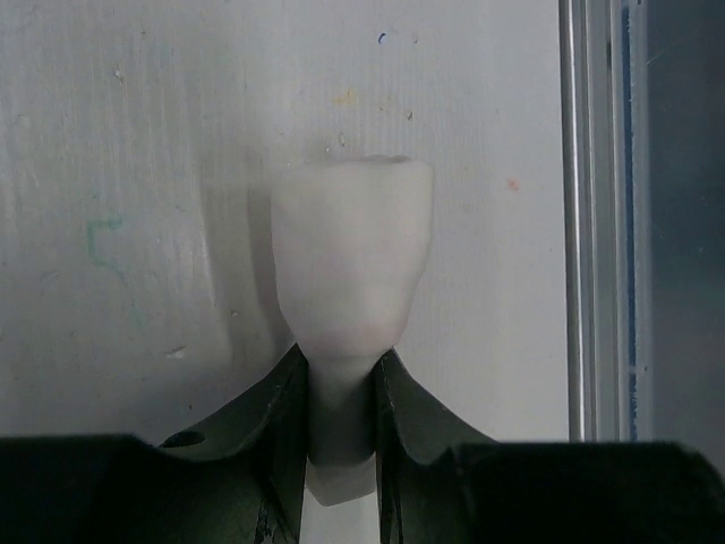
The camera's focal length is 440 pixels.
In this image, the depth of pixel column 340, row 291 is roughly 4.4 in.
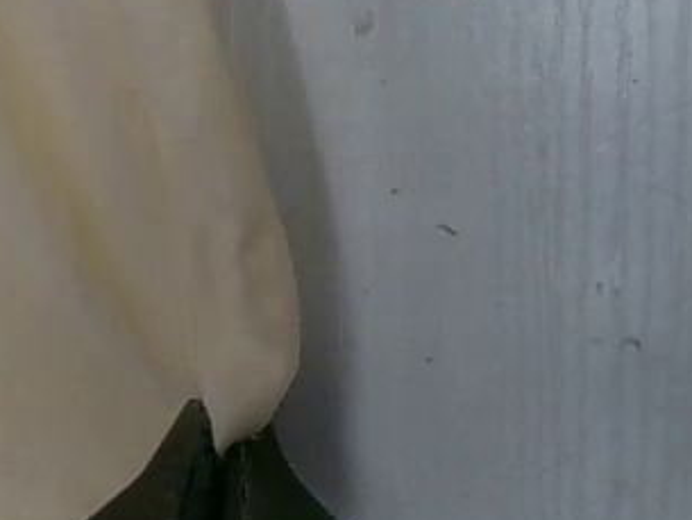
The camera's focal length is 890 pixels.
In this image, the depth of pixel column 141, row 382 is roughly 6.0 in.
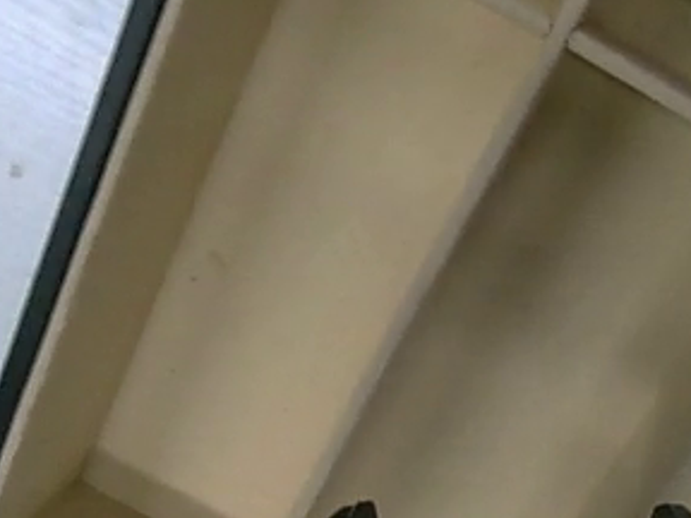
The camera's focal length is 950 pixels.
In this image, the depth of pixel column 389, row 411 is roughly 9.0 in.
